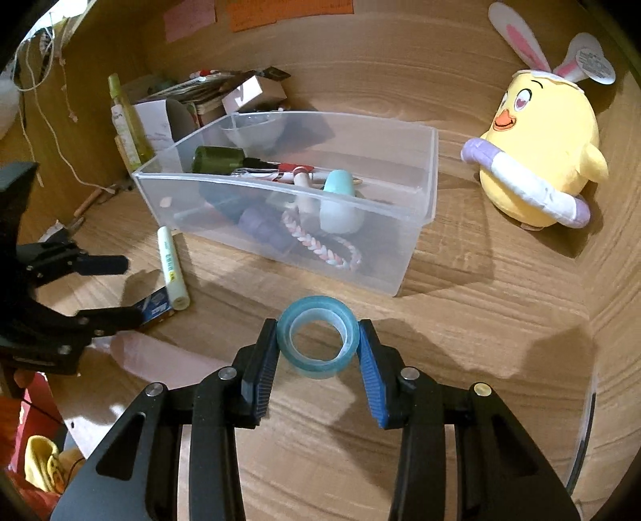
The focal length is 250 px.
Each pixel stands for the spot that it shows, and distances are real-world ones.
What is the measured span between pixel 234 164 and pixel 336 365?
22.2 centimetres

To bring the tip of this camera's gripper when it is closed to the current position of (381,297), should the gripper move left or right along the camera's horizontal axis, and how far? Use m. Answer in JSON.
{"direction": "right", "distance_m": 0.044}

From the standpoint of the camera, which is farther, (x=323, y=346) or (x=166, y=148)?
(x=166, y=148)

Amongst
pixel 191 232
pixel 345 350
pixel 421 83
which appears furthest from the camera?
pixel 421 83

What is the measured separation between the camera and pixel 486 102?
215mm

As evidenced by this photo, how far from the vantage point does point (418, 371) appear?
0.076 m

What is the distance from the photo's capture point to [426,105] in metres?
0.264

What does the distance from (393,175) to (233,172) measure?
0.568 ft

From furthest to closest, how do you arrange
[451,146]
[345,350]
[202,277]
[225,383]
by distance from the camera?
[451,146] → [202,277] → [345,350] → [225,383]

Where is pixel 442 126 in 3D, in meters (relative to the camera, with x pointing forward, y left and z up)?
(0.275, -0.179, 0.199)

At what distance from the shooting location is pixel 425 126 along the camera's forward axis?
19.7 centimetres

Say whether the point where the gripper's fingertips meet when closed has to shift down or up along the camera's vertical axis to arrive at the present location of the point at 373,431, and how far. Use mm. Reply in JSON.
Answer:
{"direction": "down", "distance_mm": 52}

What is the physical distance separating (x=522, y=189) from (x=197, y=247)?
0.293 m

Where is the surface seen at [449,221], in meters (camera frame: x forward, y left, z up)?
(0.213, -0.130, 0.044)

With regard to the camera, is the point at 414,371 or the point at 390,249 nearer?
the point at 414,371

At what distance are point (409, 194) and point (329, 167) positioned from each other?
0.100 metres

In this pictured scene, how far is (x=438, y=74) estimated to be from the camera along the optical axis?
0.221m

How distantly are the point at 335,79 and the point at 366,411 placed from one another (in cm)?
39.2

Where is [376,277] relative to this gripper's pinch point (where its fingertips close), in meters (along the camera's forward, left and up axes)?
(0.028, -0.038, 0.029)

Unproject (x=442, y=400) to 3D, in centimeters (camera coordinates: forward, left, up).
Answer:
(6.6, -4.2, -4.5)

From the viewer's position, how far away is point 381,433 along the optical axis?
108 millimetres

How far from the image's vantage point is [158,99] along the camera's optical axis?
0.246 metres

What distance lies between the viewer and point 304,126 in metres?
0.250

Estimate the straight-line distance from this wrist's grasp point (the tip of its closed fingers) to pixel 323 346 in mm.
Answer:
21

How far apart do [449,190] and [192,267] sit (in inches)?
11.17

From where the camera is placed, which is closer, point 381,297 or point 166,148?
point 381,297

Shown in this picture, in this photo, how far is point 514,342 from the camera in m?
0.127
